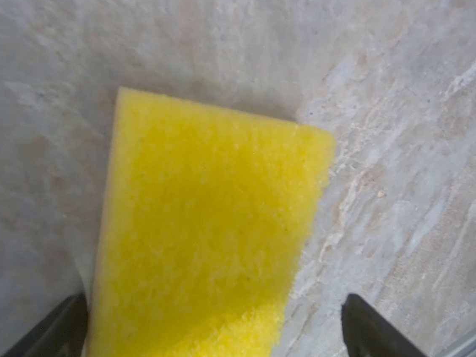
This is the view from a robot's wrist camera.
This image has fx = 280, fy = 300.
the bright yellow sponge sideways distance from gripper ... 0.002 m right
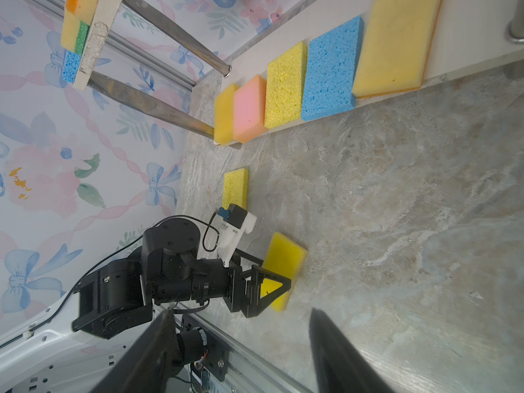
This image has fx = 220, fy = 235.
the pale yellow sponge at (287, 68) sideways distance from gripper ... 0.085 m right
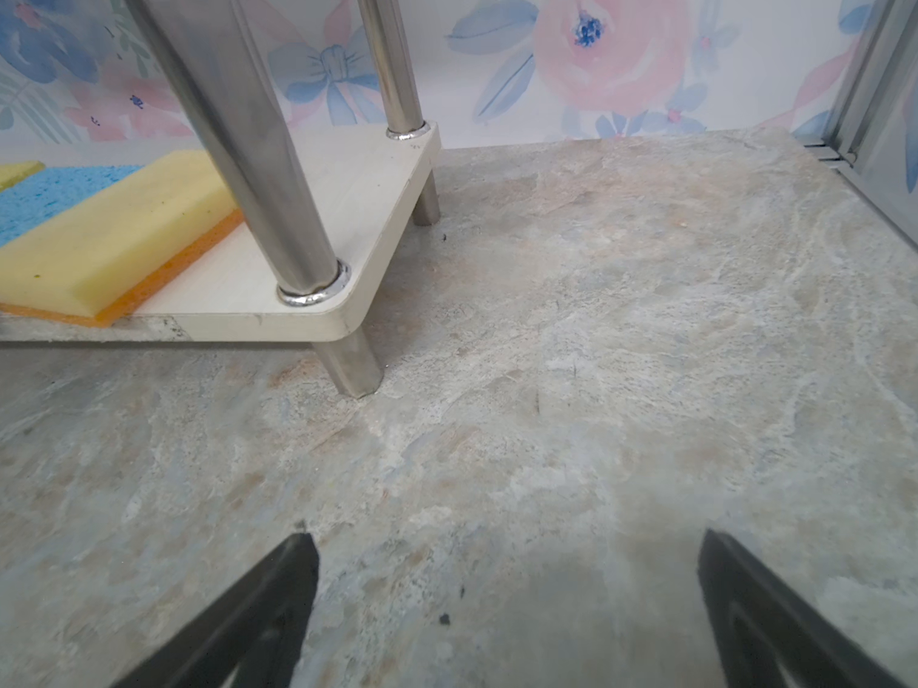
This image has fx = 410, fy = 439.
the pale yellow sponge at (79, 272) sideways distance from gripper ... 0.166 m left
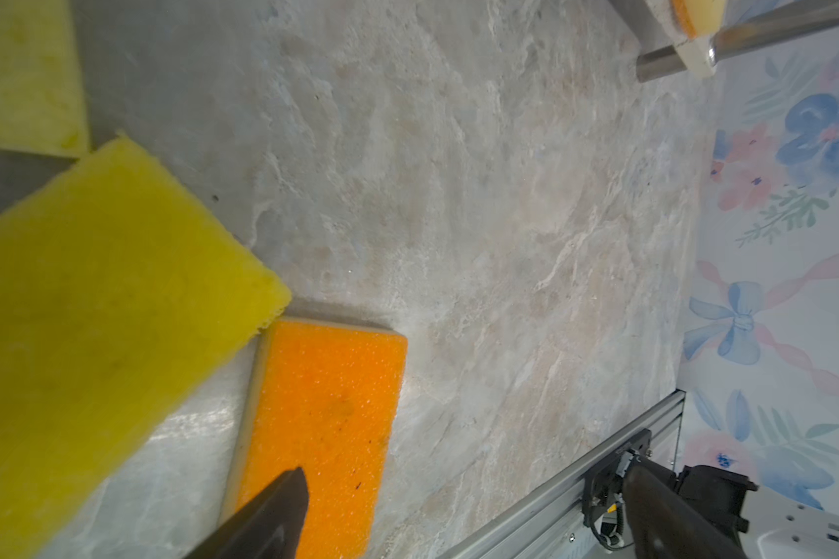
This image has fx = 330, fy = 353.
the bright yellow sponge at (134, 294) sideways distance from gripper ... 0.107 m left
